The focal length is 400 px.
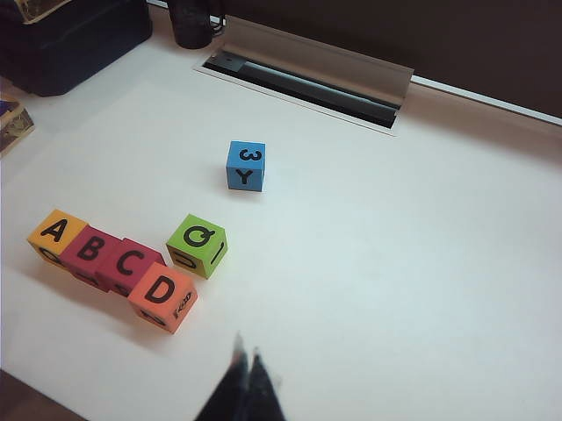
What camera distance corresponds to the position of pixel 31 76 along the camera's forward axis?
25.88 inches

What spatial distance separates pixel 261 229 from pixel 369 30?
40.9 cm

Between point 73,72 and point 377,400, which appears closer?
point 377,400

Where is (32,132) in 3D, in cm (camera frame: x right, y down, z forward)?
(-40.6, -12.2, 64.0)

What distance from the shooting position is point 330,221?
562 mm

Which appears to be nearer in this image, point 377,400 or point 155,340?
point 377,400

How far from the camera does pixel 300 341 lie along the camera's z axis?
46.2cm

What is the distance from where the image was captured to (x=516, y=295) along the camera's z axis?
508mm

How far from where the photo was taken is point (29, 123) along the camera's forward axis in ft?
2.085

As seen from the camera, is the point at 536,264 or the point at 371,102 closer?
the point at 536,264

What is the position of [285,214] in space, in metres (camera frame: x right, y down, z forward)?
(0.000, 0.008, 0.567)

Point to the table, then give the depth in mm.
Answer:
(395, 264), 526 mm

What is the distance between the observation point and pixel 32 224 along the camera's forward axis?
0.541 metres

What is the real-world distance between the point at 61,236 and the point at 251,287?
0.233m

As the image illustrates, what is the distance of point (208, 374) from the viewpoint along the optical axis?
437 millimetres

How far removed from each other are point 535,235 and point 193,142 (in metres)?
0.525

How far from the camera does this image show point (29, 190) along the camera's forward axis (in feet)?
1.882

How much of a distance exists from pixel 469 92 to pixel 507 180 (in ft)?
0.673
